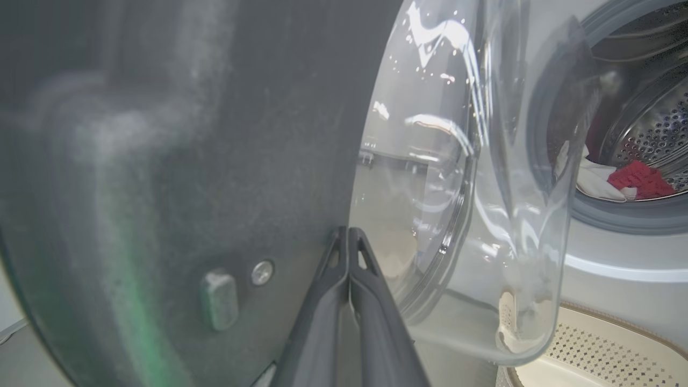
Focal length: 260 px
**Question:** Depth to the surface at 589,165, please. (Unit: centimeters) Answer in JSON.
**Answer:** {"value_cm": 41.7}

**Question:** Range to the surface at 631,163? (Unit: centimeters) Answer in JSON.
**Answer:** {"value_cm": 39.9}

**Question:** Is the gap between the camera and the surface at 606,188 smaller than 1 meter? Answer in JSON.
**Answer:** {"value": true}

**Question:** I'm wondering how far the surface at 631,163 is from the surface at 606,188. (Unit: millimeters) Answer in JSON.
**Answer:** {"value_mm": 57}

